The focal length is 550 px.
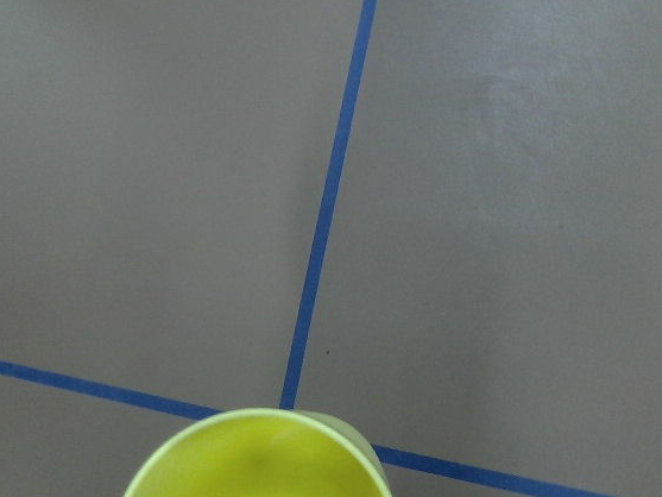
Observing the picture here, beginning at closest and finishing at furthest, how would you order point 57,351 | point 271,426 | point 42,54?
point 271,426
point 57,351
point 42,54

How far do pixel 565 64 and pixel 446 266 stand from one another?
0.527 ft

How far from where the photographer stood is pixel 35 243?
1.404 ft

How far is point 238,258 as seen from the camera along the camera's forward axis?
393 mm

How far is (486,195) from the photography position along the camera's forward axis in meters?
0.365

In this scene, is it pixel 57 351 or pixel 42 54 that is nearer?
pixel 57 351

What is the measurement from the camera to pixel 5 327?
0.422 meters

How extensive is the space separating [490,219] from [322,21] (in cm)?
19.3

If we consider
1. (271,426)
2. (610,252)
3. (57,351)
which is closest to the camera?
(271,426)

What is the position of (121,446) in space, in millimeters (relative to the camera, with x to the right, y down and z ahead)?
(-146, 138, 390)

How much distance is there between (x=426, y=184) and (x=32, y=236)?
302 mm

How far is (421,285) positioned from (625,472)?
165 millimetres

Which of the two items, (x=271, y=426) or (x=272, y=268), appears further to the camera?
(x=272, y=268)

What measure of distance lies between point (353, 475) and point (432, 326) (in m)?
0.167

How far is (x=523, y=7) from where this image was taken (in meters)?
0.378

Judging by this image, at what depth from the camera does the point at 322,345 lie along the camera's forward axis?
37.2 cm

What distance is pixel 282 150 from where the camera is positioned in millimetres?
399

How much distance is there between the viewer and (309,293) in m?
0.380

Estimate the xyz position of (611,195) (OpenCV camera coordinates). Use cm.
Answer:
(18.2, -3.4, 34.9)

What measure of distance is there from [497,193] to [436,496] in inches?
7.84

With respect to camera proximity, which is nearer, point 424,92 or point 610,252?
point 610,252

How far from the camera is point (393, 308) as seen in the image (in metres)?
0.367

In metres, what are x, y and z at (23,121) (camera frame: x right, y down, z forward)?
(-0.247, -0.102, 0.447)
